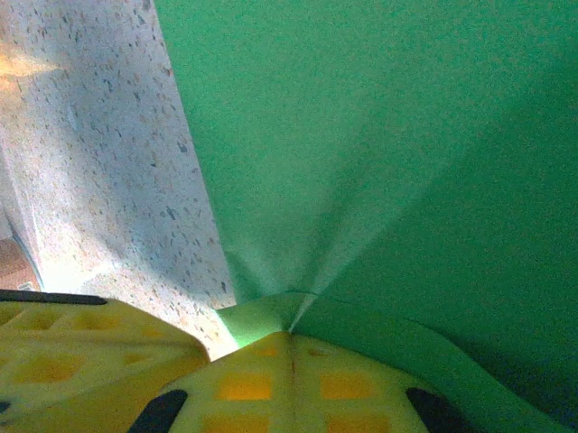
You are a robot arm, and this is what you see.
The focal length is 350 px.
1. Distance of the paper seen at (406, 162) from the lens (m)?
0.05 m
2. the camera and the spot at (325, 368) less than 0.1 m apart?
Yep
